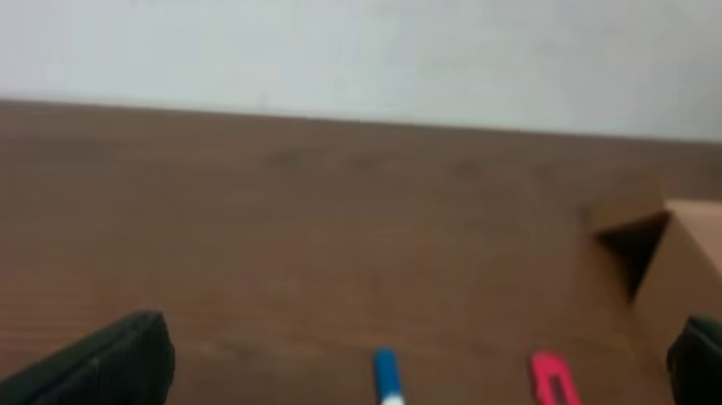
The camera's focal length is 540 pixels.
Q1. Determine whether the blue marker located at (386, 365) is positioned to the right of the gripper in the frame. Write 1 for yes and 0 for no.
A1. 0

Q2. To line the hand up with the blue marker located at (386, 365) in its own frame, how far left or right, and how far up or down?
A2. Left 2.0 cm; down 20.8 cm.

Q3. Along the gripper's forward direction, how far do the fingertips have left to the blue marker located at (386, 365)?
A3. 18.4 cm.

